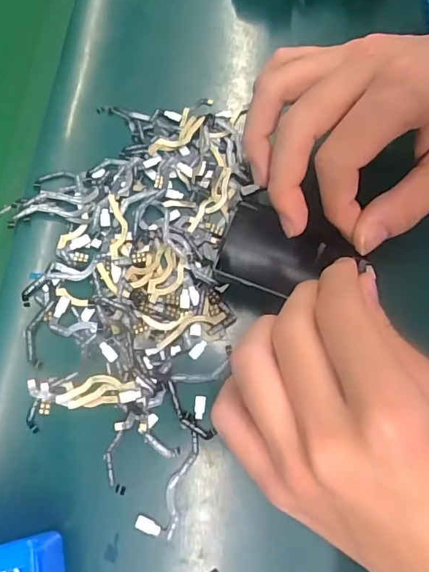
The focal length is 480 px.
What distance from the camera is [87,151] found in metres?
0.283

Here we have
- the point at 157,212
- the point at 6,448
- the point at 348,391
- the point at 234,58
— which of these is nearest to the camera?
the point at 348,391

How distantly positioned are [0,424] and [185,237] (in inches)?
5.10

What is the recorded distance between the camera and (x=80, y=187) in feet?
0.888

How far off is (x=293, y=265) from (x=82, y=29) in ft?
0.688

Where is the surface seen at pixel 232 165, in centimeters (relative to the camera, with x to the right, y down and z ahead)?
(1.1, -7.3, 28.3)

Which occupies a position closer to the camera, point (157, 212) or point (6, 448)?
point (6, 448)

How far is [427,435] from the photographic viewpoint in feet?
0.527

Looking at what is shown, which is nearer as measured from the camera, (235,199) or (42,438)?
(42,438)

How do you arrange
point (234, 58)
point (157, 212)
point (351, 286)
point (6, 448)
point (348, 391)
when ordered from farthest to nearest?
point (234, 58)
point (157, 212)
point (6, 448)
point (351, 286)
point (348, 391)

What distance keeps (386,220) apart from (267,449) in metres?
0.112

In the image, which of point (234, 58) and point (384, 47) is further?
point (234, 58)

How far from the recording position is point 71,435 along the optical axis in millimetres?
239

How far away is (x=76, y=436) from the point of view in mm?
239

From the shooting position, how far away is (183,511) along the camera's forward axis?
23.5 centimetres

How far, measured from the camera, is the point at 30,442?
237mm

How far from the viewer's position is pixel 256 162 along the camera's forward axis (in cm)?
23.5

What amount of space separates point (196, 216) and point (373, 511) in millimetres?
165

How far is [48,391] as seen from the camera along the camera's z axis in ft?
0.786

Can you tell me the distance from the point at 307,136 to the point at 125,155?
11.7 cm

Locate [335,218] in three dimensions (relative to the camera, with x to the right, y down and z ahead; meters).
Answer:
(0.056, -0.033, 0.224)

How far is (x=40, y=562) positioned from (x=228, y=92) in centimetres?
26.7

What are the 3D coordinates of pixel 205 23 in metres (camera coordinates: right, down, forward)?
(-0.006, -0.180, 0.312)
